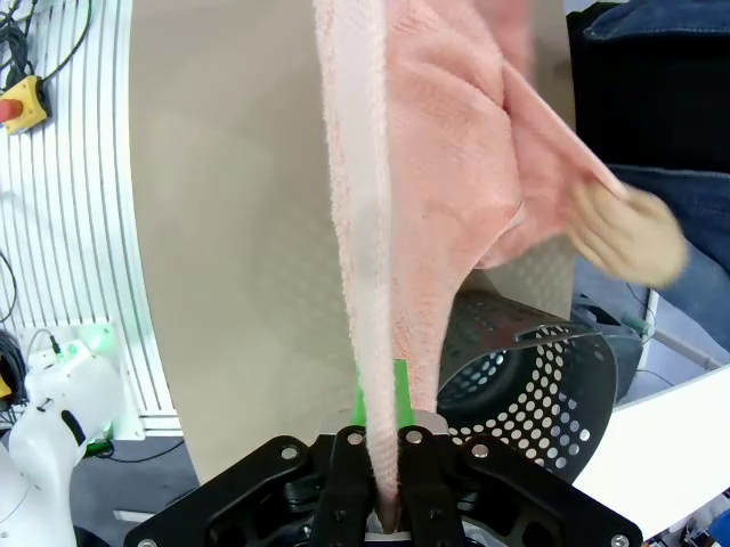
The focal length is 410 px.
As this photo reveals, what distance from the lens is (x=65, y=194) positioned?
1.826ft

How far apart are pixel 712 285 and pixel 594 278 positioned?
145.1 centimetres

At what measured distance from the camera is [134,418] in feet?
2.175

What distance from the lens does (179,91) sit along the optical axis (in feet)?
1.401

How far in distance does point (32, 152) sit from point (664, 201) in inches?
37.13

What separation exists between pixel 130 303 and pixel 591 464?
93.7 cm

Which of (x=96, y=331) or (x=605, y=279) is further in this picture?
(x=605, y=279)

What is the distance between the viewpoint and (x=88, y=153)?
54.7cm

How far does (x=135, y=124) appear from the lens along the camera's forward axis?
427 millimetres

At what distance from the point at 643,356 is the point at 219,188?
212.1cm

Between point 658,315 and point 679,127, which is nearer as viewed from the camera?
point 679,127

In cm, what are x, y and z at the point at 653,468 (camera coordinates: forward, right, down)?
(76.8, 71.2, 46.6)

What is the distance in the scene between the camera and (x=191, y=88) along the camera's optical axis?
428 millimetres

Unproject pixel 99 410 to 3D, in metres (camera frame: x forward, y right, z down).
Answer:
(0.565, -0.447, 0.218)

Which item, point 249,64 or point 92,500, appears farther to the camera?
point 92,500

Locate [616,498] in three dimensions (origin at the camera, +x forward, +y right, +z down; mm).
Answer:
(770, 609, 529)

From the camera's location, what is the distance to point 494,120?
391 millimetres

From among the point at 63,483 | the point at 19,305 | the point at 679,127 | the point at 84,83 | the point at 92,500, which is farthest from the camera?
the point at 92,500

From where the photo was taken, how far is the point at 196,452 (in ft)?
1.811

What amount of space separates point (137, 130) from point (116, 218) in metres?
0.214

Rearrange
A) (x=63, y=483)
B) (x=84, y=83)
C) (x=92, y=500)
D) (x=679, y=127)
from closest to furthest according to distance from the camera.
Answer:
(x=679, y=127) < (x=63, y=483) < (x=84, y=83) < (x=92, y=500)

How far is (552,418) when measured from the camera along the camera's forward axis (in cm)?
48.7

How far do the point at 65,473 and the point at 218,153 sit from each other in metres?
0.490
